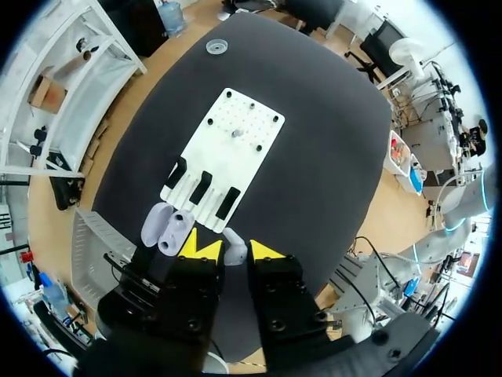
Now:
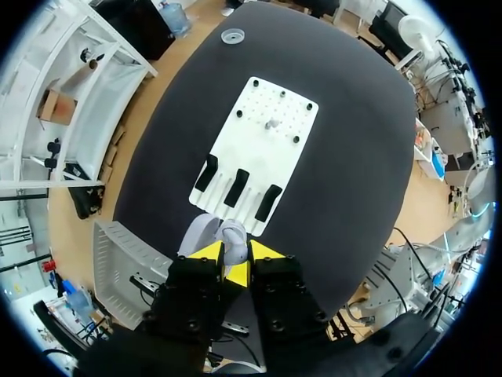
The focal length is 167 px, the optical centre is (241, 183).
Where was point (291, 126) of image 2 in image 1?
[256, 136]
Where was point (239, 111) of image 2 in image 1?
[210, 120]
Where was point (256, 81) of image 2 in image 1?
[229, 92]
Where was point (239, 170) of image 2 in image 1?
[204, 172]
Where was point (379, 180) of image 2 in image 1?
[340, 190]
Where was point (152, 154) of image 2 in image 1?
[131, 152]
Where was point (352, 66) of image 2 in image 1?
[327, 81]
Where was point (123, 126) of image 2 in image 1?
[107, 120]
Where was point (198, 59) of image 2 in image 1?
[182, 66]
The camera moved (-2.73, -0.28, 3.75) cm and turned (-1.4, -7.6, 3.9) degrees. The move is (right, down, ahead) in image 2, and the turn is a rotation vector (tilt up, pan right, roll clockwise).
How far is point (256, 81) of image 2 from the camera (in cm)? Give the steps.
Same point in image 1: (229, 92)
Lens distortion: too large to triangulate
Estimated depth ≈ 29.7 cm
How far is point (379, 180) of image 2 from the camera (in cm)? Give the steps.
Same point in image 1: (340, 190)
Lens distortion: too large to triangulate
Estimated depth ≈ 28.9 cm
